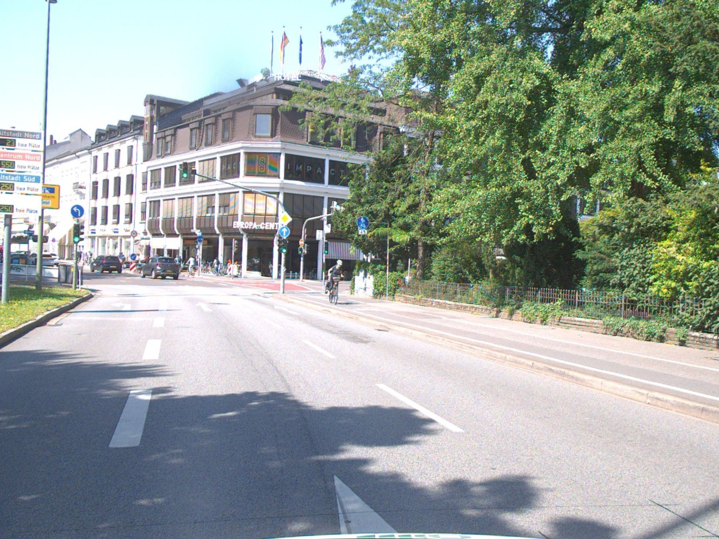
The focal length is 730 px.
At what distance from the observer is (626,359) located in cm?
1282

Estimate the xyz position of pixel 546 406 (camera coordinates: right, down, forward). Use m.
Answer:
(2.26, 1.58, 8.73)

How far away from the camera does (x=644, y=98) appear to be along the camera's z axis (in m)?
17.9

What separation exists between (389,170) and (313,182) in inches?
1149

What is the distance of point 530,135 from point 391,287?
14.8 meters

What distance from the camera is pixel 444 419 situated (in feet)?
25.1

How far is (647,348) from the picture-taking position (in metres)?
14.6

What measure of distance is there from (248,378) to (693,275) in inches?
408

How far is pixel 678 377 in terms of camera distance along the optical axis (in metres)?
10.5

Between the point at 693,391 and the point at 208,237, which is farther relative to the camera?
the point at 208,237

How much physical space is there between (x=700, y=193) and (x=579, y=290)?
10.4 metres

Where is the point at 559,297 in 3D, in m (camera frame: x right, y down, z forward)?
(5.67, 0.75, 20.49)

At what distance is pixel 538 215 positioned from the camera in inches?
797

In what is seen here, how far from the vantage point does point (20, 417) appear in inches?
293

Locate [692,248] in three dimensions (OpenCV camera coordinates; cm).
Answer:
(714, -42, 1539)

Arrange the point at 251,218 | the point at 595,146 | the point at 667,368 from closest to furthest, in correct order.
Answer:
the point at 667,368, the point at 595,146, the point at 251,218

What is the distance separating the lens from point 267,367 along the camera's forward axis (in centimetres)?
1111

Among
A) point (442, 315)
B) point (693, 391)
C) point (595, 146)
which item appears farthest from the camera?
point (442, 315)

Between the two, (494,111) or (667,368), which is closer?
(667,368)

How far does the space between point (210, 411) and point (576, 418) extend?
3.97 metres

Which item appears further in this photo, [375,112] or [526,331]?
[375,112]

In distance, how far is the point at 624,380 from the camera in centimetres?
1029

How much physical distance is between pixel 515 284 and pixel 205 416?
55.7 ft
